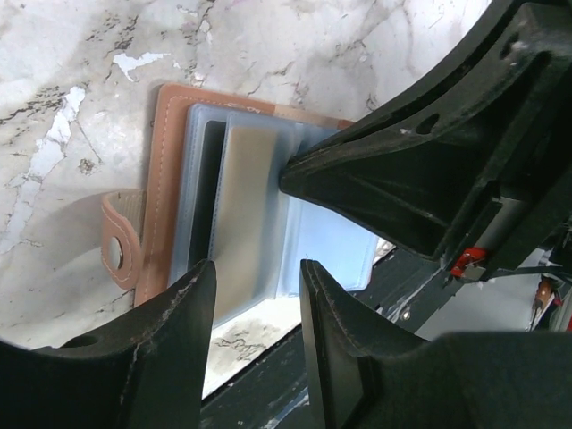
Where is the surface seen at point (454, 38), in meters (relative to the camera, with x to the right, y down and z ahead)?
(0.119, -0.125, 0.276)

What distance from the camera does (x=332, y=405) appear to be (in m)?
0.07

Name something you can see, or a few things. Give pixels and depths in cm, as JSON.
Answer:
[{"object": "dark card", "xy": [211, 171], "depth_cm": 15.9}]

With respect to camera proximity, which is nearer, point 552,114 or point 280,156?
point 552,114

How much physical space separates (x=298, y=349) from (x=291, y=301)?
4.5 cm

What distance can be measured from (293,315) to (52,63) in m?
0.19

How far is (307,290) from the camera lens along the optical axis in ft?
0.39

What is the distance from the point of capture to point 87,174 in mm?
136

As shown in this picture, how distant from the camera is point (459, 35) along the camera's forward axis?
28.0 centimetres

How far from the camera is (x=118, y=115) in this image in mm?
137

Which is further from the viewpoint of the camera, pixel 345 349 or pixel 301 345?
pixel 301 345

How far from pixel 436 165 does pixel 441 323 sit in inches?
13.87

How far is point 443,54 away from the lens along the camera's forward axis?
0.27 m

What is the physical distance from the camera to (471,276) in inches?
6.28

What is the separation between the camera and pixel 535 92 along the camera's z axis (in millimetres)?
108

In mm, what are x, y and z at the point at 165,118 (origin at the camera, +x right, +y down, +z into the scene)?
(-46, -37, 147)

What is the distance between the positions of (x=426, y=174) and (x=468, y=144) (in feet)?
0.08

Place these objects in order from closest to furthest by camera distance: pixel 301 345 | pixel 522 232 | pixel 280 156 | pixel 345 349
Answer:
pixel 345 349
pixel 522 232
pixel 280 156
pixel 301 345
